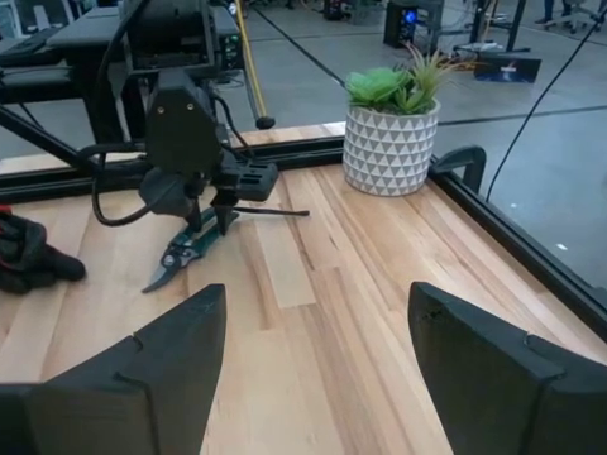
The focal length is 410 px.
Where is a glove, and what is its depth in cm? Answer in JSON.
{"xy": [19, 264], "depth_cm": 45.6}
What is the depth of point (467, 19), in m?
5.03
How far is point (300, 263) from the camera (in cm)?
49.4
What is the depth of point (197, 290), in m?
0.46
